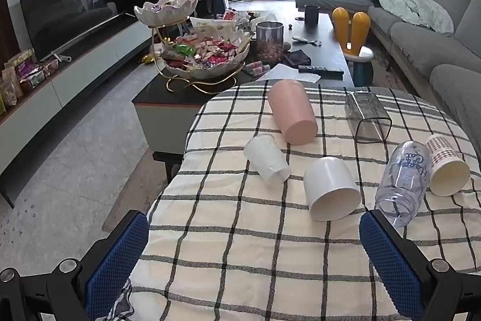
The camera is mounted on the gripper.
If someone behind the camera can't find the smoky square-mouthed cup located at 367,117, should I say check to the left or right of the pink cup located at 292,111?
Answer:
Right.
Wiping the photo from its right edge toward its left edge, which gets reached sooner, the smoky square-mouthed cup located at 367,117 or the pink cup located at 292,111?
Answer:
The smoky square-mouthed cup.
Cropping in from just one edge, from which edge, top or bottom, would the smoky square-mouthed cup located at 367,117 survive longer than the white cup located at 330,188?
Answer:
Bottom.
